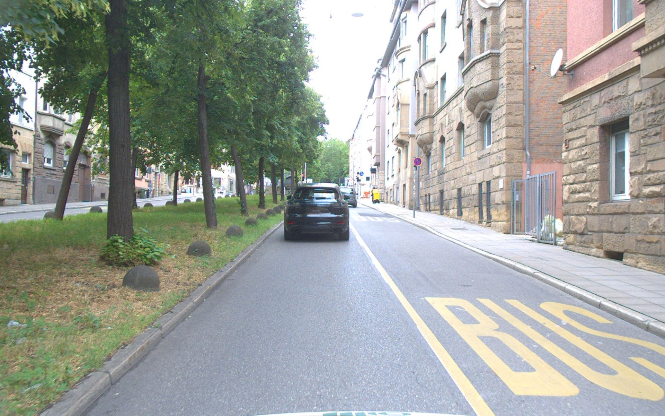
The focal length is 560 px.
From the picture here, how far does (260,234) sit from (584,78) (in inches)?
381

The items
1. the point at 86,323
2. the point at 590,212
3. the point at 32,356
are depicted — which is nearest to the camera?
the point at 32,356

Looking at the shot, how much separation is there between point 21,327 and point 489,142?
20.4 meters

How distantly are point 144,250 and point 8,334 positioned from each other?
4.11 m

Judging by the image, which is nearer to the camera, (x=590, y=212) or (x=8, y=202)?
(x=590, y=212)

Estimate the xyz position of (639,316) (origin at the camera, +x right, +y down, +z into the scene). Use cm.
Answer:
(399, 141, 740)

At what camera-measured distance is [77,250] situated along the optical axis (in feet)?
34.9

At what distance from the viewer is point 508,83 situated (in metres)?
19.9

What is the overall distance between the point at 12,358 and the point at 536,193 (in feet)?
52.9

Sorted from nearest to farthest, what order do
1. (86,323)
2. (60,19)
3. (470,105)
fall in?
(60,19)
(86,323)
(470,105)

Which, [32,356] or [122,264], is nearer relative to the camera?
[32,356]

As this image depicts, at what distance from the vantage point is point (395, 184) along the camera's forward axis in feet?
164

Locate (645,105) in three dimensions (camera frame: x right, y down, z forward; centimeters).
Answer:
(625, -191, 1137)

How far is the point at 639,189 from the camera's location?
11.5m

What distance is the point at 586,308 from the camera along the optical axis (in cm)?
799

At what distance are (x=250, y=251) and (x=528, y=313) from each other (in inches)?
286

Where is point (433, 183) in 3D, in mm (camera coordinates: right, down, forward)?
(5616, -1189, 32969)

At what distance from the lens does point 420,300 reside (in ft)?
26.9

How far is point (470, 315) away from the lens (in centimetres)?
726

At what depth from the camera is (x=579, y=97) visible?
14291mm

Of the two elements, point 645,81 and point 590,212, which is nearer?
point 645,81

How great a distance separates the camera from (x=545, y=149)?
63.9ft

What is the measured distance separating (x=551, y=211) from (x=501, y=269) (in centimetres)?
590
